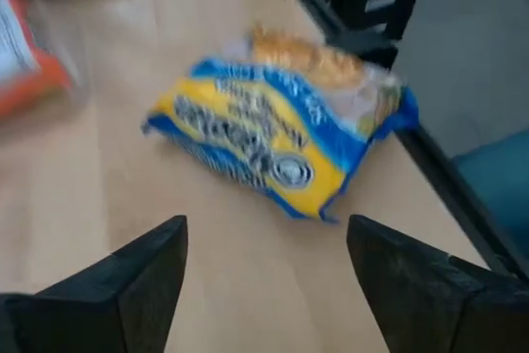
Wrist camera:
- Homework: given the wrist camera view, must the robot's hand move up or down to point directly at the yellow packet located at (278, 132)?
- Up.
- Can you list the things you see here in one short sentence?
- I see a blue and yellow packet, part of an orange and white item, a light wooden surface and two dark gripper fingers.
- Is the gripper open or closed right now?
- It's open
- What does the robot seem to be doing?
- Apparently reaching for a packet
